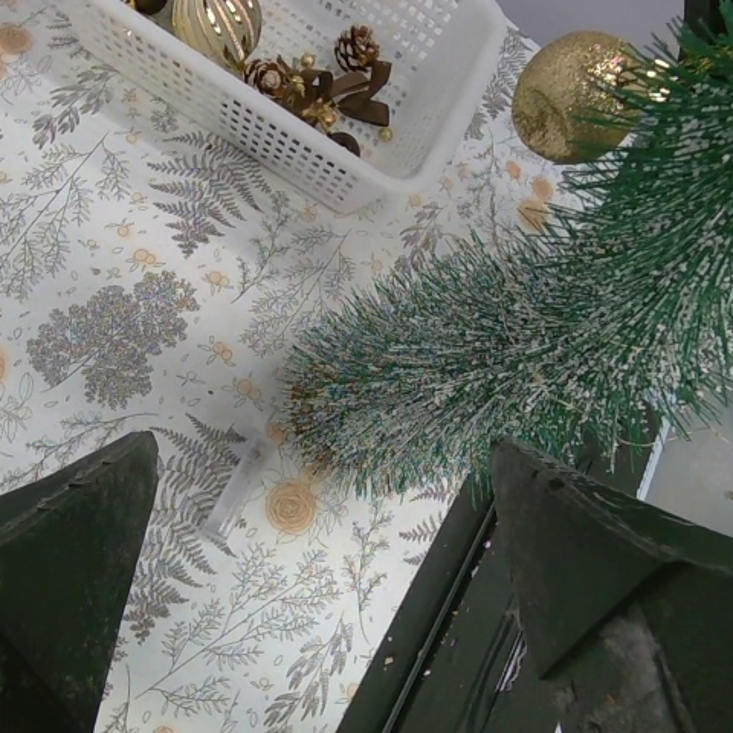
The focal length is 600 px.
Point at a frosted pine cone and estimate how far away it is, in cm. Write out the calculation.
Position in the image: (358, 49)
Edge pixels: (346, 30), (365, 69)
Span in pixels = sqrt((365 - 346)^2 + (69 - 30)^2) = 43 px
Real span ≈ 4.0 cm
Depth = focal length * real span / span in pixels = 600 * 4.0 / 43 = 55.8 cm
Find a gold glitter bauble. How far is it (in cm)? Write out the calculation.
Position in the image: (558, 92)
Edge pixels: (514, 91), (619, 101)
Span in pixels = sqrt((619 - 514)^2 + (101 - 91)^2) = 105 px
Real span ≈ 3.0 cm
Depth = focal length * real span / span in pixels = 600 * 3.0 / 105 = 17.1 cm
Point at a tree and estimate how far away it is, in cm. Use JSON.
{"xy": [547, 339], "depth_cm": 21.1}
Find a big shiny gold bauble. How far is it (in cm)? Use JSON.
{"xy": [222, 29], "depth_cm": 48.0}
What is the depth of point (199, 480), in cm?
43.4
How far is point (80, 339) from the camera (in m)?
0.43
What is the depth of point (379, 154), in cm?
57.4
